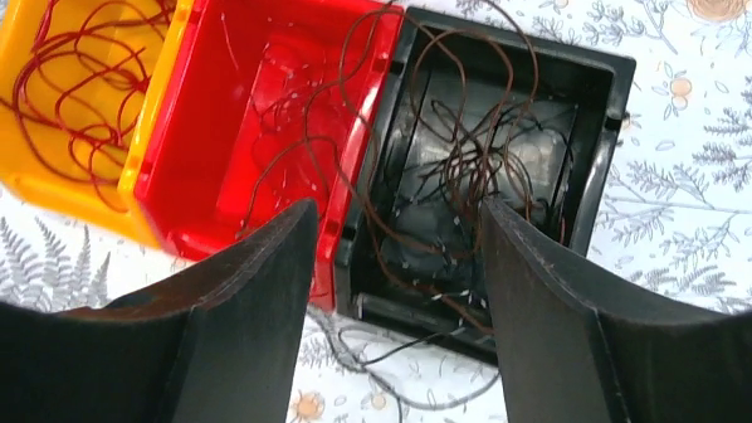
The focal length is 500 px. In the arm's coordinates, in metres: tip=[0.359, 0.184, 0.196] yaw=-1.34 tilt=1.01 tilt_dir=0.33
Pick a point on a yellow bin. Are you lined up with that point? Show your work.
Yellow bin: at (43, 188)
Where the gripper would land if lowered straight down: (444, 210)
Offset right in the picture: about -0.260 m
Offset up in the picture: about 0.013 m
Picture right, in the arm's axes = (cos(yaw), sin(yaw)) = (cos(-1.34), sin(-1.34)) = (0.229, -0.973)
Picture up, in the arm's axes = (-sin(yaw), cos(yaw)) = (0.973, 0.229)
Move = offset right * picture right + offset up * picture up = -0.260 * (0.229, -0.973) + 0.013 * (0.973, 0.229) = (-0.047, 0.256) m
Target = tip + move = (0.359, 0.184) + (-0.047, 0.256) = (0.312, 0.440) m
Length of the move = sqrt((-0.047)^2 + 0.256^2) = 0.260 m
Lined up (within 0.02 m)? 0.260 >= 0.02, so no
